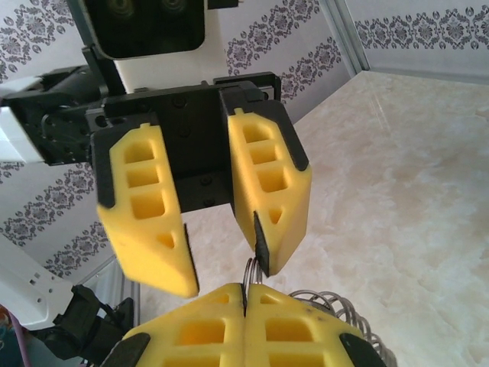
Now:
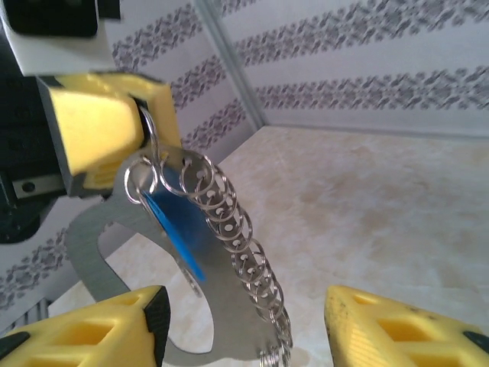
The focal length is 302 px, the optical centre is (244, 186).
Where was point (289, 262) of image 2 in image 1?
[365, 252]
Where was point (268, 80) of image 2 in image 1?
[373, 11]
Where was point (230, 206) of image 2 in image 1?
moved
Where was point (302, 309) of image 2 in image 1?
[371, 314]
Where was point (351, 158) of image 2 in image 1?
[474, 123]
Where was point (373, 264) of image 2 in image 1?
[477, 282]
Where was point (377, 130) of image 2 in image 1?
out of view
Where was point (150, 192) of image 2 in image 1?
moved
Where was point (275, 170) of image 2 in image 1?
[367, 130]
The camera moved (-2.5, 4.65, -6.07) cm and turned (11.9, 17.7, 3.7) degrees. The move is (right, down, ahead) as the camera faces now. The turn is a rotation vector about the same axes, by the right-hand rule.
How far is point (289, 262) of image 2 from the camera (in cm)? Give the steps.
Same point in image 1: (365, 252)
Lens distortion: small
With the camera's turn undone = (365, 252) rotated by (-11.9, -17.7, -3.7) degrees = (276, 309)
Shift in y = 309 − 262 = 47 px
Pixels from centre = 309 − 186 = 123 px
Depth = (focal length × move down − pixels from centre × move ahead) ÷ shift = (302 × 4.65 − 123 × (-6.07)) ÷ 47 = (1404.3 − (-746.61)) ÷ 47 = 2150.91 ÷ 47 = 45.8 cm
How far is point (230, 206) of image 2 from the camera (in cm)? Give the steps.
Same point in image 1: it moved, so can't triangulate
Depth ≈ 12.6 cm
